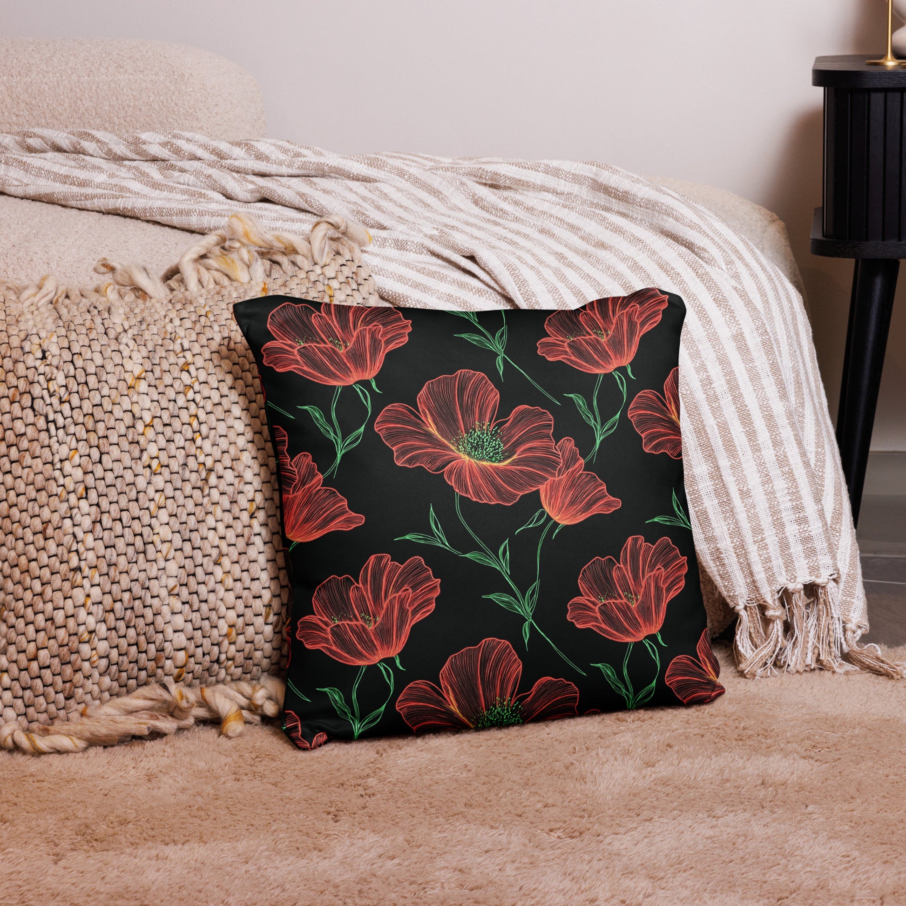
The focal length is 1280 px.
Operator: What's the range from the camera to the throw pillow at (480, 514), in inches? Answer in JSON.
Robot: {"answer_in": 46.7}
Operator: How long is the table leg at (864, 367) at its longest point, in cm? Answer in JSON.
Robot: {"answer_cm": 35.1}
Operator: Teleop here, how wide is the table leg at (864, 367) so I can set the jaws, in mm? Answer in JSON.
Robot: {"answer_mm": 51}
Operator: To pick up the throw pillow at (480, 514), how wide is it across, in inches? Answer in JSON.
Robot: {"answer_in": 19.7}
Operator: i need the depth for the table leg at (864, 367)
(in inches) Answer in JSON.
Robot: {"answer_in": 66.7}
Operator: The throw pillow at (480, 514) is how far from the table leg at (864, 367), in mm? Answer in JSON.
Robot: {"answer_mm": 746}
